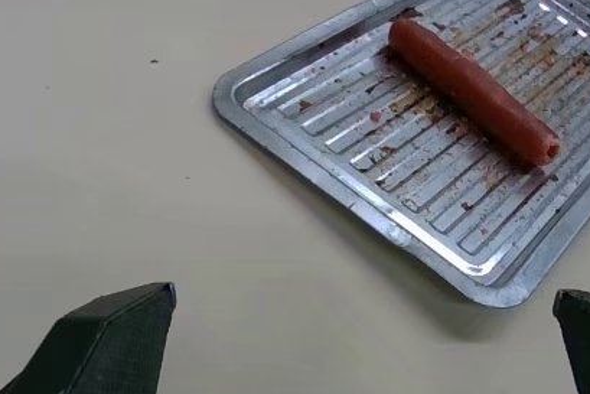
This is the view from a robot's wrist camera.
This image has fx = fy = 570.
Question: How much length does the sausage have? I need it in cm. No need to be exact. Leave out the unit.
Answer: 10

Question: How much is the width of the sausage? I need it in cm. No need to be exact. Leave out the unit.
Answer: 2

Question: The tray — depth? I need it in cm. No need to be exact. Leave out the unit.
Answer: 24

